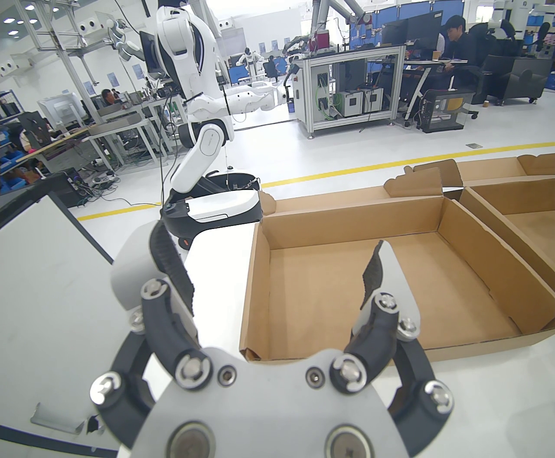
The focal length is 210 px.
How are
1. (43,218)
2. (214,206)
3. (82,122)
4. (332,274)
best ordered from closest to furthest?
(332,274) < (43,218) < (214,206) < (82,122)

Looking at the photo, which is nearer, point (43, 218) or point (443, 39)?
point (43, 218)

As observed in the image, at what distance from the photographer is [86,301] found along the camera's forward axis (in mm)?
437

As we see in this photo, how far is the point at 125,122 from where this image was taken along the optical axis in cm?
281.8

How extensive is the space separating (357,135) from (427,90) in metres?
0.91

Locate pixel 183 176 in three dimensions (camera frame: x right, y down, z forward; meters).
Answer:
(-0.554, -0.354, 1.301)

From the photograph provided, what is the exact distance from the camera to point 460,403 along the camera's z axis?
0.590 ft

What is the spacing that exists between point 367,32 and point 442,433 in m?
3.89

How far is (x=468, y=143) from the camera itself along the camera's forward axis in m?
2.06

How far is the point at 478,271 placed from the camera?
10.64 inches

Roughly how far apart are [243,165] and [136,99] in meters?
2.39

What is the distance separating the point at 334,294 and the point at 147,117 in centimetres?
395.7

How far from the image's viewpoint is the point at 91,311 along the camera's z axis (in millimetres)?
443

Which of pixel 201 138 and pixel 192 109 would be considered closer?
pixel 192 109

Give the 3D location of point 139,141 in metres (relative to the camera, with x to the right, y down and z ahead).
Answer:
(-2.261, -1.564, 3.479)

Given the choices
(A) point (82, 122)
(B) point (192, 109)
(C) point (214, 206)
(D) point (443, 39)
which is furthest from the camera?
(A) point (82, 122)

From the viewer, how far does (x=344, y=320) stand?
266 mm

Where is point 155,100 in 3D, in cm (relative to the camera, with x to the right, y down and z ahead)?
(-176.4, -202.4, 306.9)

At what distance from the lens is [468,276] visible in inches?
10.81

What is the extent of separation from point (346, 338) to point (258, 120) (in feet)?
14.28

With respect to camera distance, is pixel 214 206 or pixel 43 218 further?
pixel 214 206

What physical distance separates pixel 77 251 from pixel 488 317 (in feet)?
2.37

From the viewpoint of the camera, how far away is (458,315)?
0.24 metres
